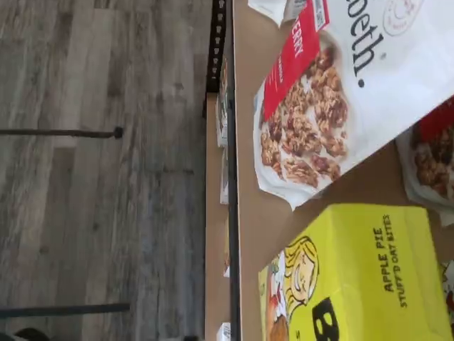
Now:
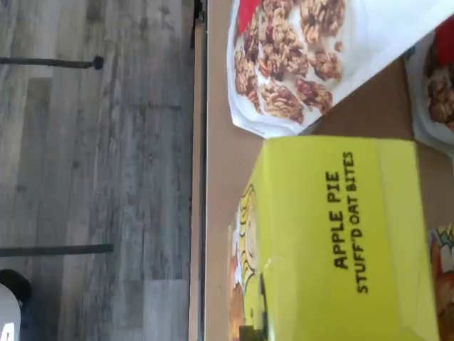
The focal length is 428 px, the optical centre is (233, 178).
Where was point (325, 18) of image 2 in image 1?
[333, 116]
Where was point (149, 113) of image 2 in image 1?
[164, 177]
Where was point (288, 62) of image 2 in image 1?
[305, 143]
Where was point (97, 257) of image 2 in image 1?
[114, 316]
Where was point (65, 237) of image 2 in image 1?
[84, 297]
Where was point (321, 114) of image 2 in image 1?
[332, 180]
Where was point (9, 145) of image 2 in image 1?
[34, 209]
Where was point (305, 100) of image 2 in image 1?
[319, 170]
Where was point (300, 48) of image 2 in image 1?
[315, 134]
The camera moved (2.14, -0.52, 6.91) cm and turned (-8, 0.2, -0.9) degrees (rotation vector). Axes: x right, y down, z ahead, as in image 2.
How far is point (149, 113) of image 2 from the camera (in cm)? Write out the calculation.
Same point in image 1: (164, 177)
Lens distortion: small
Corrected for the turn = (164, 177) rotated by (8, -0.2, 0.9) degrees = (162, 116)
Shift in x = 162 − 149 = 13 px
Pixels from centre = 162 − 233 = -71 px
Depth = (focal length × move right − pixels from centre × move ahead) ÷ shift = (428 × 2.14 − (-71) × 6.91) ÷ 13 = (915.92 − (-490.61)) ÷ 13 = 1406.53 ÷ 13 = 108.2 cm
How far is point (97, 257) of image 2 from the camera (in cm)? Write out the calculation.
Same point in image 1: (114, 316)
Lens distortion: small
Corrected for the turn = (114, 316) rotated by (8, -0.2, 0.9) degrees = (115, 251)
Shift in x = 115 − 97 = 18 px
Pixels from centre = 115 − 233 = -118 px
Depth = (focal length × move right − pixels from centre × move ahead) ÷ shift = (428 × 2.14 − (-118) × 6.91) ÷ 18 = (915.92 − (-815.38)) ÷ 18 = 1731.3 ÷ 18 = 96.2 cm
